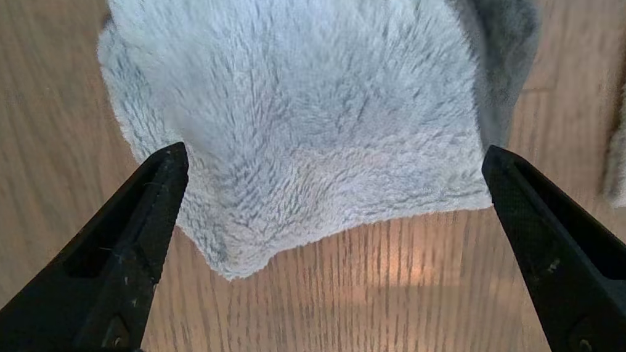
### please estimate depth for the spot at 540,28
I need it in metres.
0.152 metres

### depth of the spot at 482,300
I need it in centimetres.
19.9 centimetres

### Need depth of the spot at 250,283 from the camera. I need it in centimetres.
18.9 centimetres

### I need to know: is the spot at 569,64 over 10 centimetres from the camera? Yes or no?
yes

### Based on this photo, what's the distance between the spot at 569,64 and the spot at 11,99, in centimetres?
21.6 centimetres

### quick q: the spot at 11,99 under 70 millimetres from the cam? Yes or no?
no

